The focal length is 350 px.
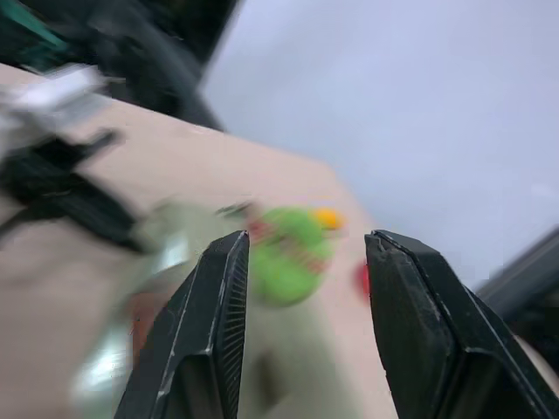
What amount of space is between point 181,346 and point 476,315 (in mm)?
51

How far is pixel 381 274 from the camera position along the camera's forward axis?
3.31 inches

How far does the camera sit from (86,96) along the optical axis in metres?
0.211

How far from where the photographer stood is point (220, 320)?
0.063 m

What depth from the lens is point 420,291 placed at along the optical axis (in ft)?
0.217

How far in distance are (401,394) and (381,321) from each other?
0.016 m

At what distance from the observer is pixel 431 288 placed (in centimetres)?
6.5

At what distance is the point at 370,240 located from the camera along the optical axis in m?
0.099

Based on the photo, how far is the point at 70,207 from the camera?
25.0 cm

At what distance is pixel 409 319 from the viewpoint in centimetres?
6.6

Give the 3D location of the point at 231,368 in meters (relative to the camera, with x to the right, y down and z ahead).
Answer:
(-0.009, 0.032, 0.069)

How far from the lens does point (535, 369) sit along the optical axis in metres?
0.057

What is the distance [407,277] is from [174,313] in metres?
0.047

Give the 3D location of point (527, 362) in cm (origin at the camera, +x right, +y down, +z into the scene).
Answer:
(4.2, 2.6, 5.7)

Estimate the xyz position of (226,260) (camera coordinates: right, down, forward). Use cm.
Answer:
(-1.1, 1.1, 7.6)
